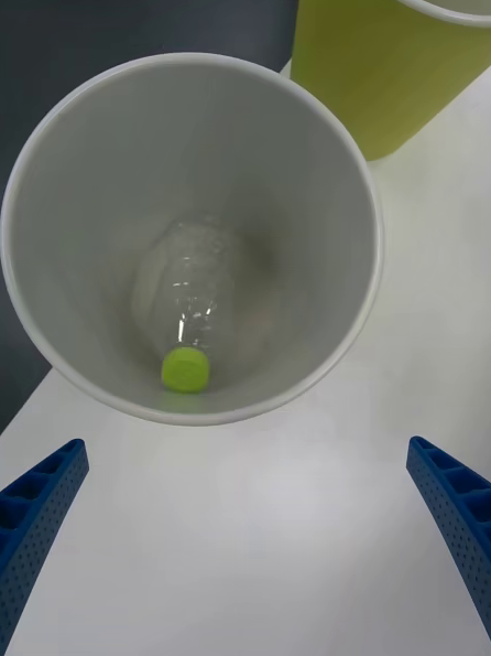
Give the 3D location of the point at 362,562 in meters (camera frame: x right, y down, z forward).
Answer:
(0.122, 0.244, 0.446)

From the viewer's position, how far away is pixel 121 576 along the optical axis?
42.8cm

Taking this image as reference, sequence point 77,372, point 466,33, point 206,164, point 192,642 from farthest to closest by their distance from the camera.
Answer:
point 192,642 → point 206,164 → point 466,33 → point 77,372

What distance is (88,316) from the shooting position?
1.027 ft

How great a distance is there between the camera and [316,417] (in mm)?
458

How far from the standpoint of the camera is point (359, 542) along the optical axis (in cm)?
44.8

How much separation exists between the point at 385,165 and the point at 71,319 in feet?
1.301

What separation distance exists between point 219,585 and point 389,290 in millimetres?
357

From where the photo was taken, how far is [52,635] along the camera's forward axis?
418 mm

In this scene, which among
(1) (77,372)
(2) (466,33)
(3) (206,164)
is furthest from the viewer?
(3) (206,164)

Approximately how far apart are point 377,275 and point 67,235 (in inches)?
7.94

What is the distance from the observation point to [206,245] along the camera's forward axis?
467 millimetres

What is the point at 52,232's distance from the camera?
0.883 feet

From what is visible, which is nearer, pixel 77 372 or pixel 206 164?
pixel 77 372

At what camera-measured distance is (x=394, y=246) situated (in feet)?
1.597

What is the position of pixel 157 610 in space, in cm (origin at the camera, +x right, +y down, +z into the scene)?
(-8.7, 28.0, 42.6)

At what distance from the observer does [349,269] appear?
0.273m

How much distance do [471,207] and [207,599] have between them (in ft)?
1.694

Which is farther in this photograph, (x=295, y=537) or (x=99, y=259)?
(x=295, y=537)

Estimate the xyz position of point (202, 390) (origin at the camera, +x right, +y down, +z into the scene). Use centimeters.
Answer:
(-3.0, 4.4, 30.2)

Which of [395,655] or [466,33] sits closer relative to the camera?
[466,33]

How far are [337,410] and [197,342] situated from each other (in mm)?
165

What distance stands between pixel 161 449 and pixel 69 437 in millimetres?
93
